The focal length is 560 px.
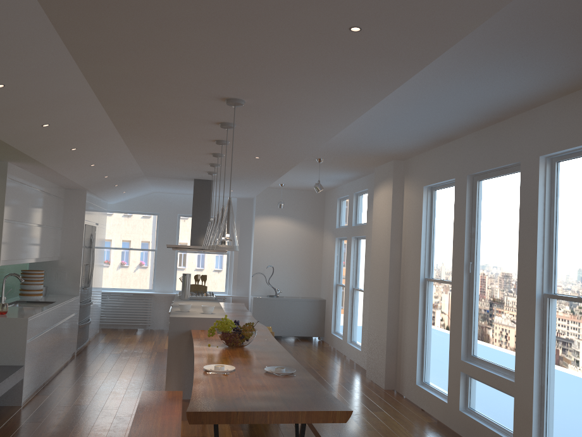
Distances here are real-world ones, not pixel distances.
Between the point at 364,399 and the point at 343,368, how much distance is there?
5.29 feet

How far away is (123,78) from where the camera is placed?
3343 millimetres

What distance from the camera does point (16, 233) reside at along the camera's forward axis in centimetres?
570

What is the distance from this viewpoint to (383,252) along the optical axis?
6.84 meters

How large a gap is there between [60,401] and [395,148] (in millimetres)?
4214

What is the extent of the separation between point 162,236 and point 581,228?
26.4 feet

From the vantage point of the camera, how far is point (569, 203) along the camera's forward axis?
389cm

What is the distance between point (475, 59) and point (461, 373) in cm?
297

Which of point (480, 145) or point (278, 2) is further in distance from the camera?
point (480, 145)

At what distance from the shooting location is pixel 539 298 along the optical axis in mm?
4008

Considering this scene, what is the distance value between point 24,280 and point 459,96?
5.61 metres

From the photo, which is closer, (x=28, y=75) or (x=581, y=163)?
(x=28, y=75)

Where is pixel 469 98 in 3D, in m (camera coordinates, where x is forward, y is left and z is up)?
(4.00, -1.27, 0.86)

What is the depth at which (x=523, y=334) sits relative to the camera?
4.12 metres

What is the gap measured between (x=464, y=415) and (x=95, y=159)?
4376 millimetres

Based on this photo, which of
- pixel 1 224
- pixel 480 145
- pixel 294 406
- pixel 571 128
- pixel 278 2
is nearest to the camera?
pixel 278 2

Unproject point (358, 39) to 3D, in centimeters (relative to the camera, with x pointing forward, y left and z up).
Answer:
(255, -31, 81)

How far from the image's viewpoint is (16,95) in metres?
3.34

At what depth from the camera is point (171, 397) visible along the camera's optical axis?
4.33 m

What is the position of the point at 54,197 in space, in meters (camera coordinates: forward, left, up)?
(7.26, 3.05, 0.27)

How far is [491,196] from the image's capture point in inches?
191

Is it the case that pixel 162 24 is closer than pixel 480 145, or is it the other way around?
pixel 162 24

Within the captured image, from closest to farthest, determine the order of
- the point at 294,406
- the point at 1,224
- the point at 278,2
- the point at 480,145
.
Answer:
1. the point at 278,2
2. the point at 294,406
3. the point at 480,145
4. the point at 1,224
